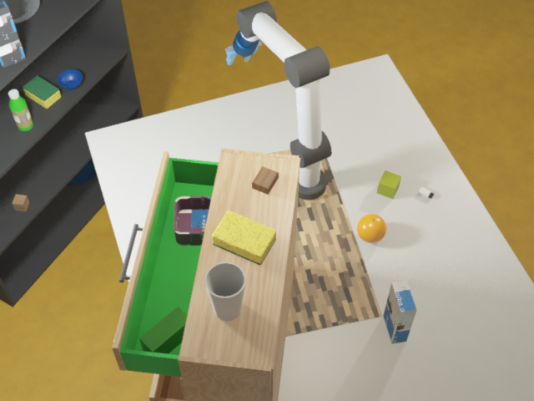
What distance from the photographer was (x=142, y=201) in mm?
2278

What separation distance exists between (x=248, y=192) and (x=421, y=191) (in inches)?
29.71

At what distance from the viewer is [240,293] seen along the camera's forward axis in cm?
144.4

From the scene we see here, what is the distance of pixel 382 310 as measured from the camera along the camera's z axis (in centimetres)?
207.4

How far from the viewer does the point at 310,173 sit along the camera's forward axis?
2.21 meters

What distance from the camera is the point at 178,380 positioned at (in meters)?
1.82

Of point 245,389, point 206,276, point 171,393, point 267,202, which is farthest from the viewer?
point 171,393

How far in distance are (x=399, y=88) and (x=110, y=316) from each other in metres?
1.31

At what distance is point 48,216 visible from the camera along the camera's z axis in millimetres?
3105

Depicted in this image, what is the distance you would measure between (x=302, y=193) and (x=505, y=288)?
0.61m

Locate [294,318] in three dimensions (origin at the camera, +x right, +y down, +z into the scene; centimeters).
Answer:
(7.3, 30.9, 205.7)

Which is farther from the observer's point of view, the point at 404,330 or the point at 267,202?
the point at 404,330

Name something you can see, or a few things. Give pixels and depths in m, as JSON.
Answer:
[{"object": "tray", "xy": [190, 219], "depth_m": 1.799}]

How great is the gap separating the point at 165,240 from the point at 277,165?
0.989ft

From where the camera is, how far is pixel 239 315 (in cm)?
153.3

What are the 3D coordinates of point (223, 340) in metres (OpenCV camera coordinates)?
(-0.084, 0.267, 1.502)

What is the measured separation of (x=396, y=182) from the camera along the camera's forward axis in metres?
2.26

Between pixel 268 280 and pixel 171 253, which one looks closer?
pixel 268 280
